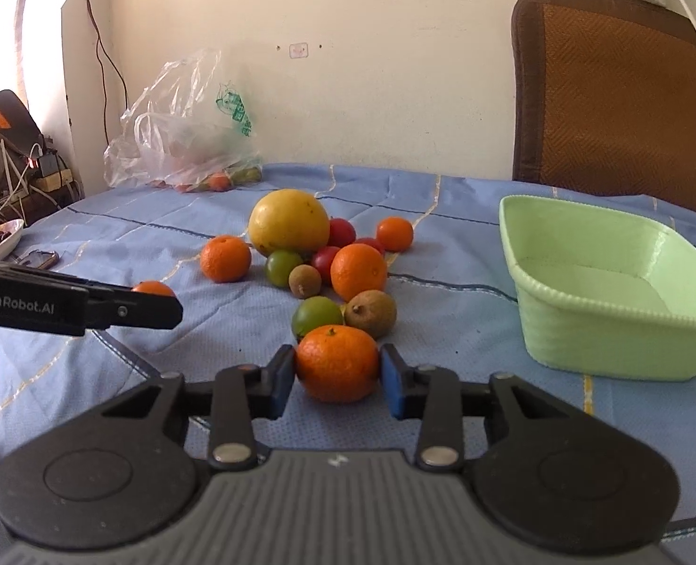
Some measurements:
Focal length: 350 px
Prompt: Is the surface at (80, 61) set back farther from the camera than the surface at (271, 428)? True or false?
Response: True

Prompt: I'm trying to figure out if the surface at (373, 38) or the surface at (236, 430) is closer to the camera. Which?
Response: The surface at (236, 430)

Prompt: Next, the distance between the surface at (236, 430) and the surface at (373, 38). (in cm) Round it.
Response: Approx. 51 centimeters

